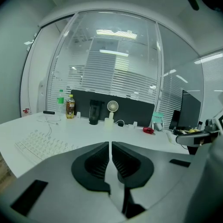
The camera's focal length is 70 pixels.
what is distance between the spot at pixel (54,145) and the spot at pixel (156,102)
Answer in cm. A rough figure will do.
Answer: 85 centimetres
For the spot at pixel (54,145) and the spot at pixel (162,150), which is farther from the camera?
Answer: The spot at pixel (162,150)
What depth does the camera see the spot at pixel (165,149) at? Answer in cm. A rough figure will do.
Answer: 31 centimetres
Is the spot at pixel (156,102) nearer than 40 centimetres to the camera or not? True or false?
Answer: False
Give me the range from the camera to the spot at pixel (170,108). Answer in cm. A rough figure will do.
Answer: 62 centimetres
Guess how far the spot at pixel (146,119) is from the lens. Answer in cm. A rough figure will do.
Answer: 59 centimetres
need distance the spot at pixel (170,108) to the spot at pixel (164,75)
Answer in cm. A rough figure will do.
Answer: 38 centimetres
